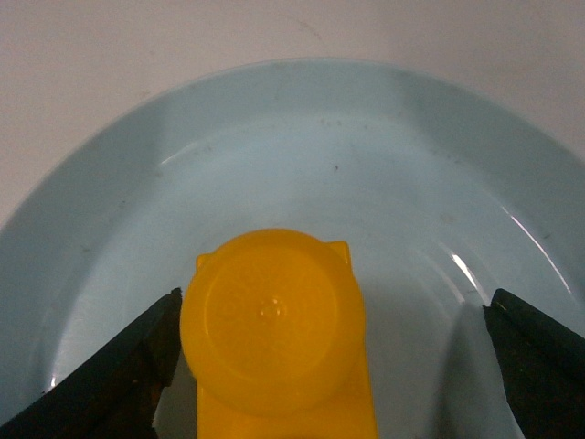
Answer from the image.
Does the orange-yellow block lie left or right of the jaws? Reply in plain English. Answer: Left, that's it.
